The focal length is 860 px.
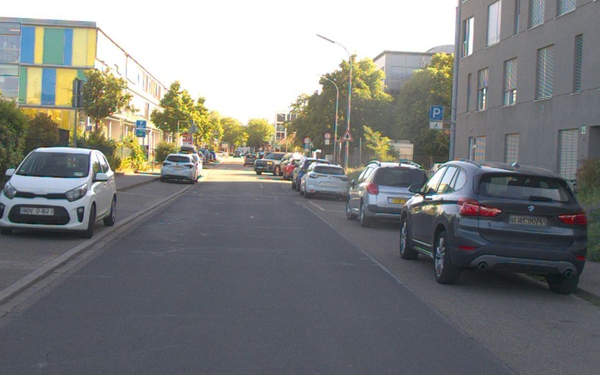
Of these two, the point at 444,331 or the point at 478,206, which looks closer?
the point at 444,331

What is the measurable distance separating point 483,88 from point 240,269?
145 feet

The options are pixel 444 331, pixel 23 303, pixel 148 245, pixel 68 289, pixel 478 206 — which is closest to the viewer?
pixel 444 331

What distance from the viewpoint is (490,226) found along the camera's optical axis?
1084 centimetres

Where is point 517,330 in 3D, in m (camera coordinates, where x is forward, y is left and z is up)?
(8.60, -2.14, -1.34)

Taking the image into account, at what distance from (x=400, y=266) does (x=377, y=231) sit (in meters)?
6.18

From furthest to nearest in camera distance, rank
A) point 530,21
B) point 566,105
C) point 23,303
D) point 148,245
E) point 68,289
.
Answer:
point 530,21 > point 566,105 > point 148,245 > point 68,289 > point 23,303

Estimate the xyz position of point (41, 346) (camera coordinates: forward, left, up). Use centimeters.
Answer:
(699, 212, -124)

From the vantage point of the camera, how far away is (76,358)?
664cm

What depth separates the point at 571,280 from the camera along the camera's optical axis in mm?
11352

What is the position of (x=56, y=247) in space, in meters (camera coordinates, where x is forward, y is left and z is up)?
(13.45, 3.85, -0.90)

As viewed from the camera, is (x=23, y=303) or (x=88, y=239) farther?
(x=88, y=239)

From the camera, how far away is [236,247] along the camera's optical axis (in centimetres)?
1450

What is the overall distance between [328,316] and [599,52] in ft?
100

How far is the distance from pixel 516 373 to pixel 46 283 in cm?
590

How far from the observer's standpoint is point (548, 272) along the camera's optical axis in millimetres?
11090

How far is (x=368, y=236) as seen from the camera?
17759 mm

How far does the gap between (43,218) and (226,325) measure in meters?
7.19

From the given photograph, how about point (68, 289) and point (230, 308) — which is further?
point (68, 289)

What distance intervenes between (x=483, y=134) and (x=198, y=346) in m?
47.3

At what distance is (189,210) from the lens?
2345 cm

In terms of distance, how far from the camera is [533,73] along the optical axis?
43.9 meters

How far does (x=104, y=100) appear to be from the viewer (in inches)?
2639
